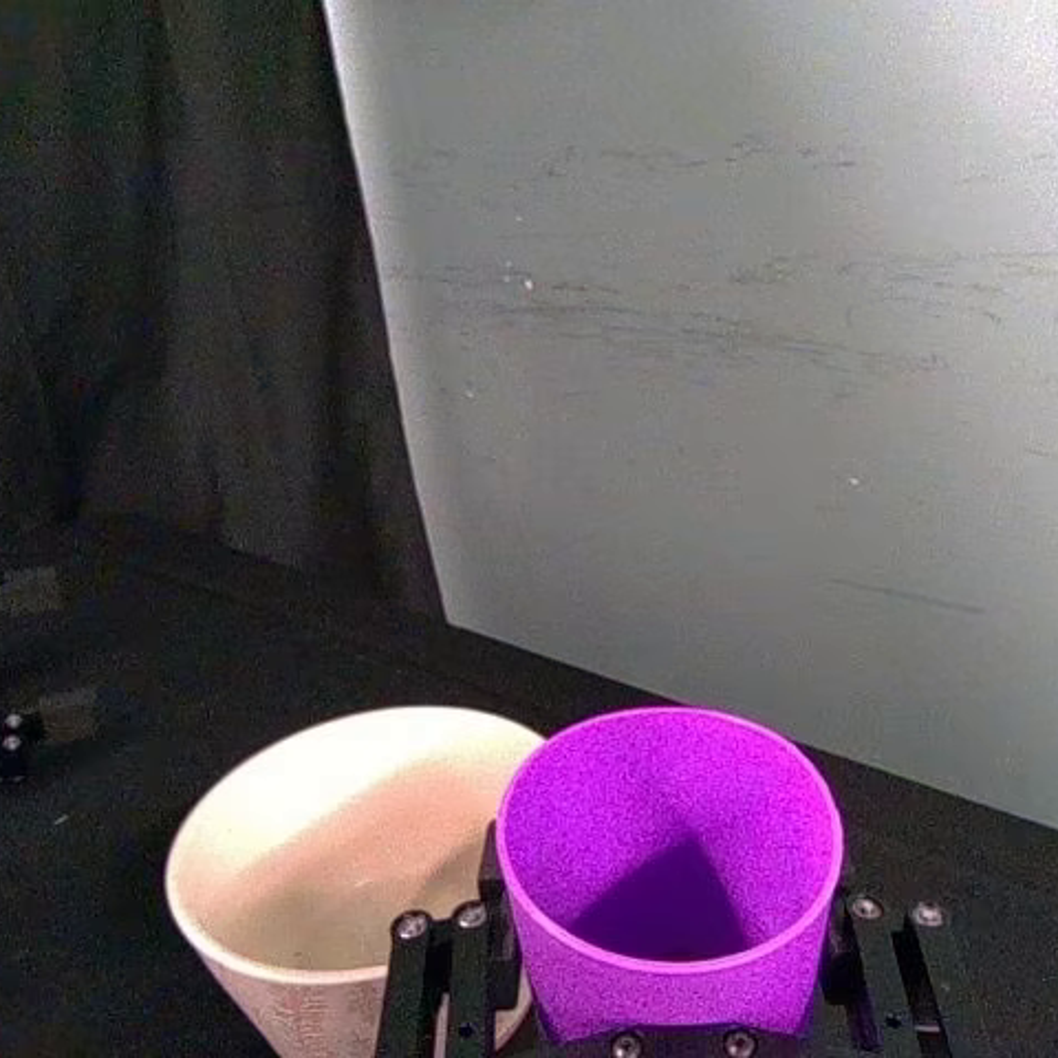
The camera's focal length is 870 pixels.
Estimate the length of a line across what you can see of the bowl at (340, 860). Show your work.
Real span ≈ 12.3 cm
Edges: (236, 1002), (429, 707)
Span in pixels = sqrt((429 - 236)^2 + (1002 - 707)^2) = 353 px
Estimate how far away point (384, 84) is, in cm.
83.6
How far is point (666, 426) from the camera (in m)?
0.78
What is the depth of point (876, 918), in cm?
13.8
